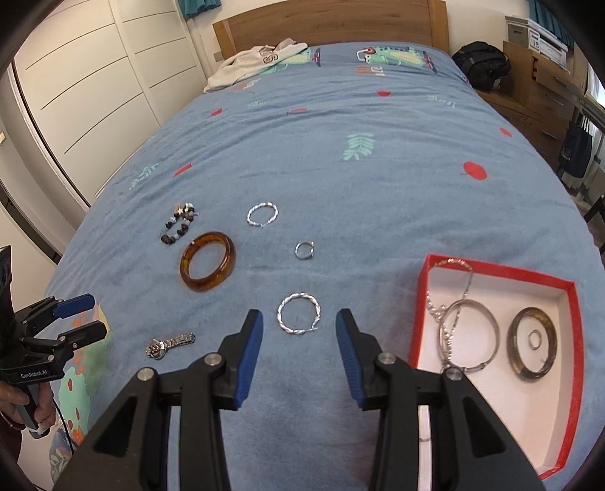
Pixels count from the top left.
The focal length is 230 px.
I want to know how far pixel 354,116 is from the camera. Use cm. I'd estimate 42.4 cm.
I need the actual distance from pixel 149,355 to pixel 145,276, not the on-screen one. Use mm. Around 119 mm.
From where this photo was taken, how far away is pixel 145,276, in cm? Around 28.0 cm.
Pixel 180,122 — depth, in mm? It's roughly 718 mm from the lens.
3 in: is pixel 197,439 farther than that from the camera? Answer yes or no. No.
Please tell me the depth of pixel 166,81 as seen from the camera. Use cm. 104.8 cm, roughly.
